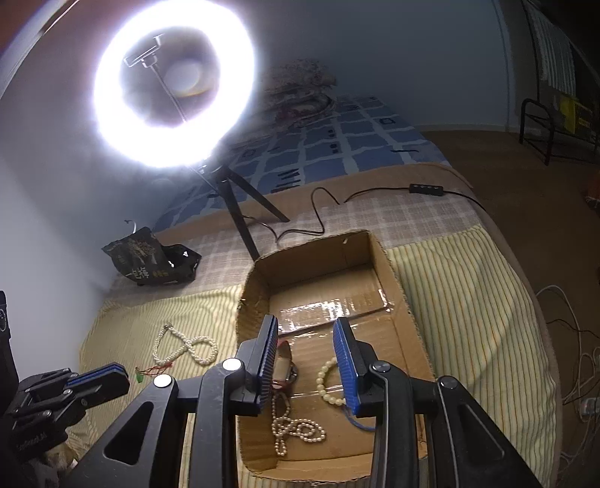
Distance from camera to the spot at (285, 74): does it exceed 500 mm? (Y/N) Y
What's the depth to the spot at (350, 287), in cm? 30.0 cm
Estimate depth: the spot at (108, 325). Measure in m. 0.422 m
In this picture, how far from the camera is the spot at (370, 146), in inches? 24.1 in
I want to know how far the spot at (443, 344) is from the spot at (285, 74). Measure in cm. 105.5 cm
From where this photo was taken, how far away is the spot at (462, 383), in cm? 17.6 cm
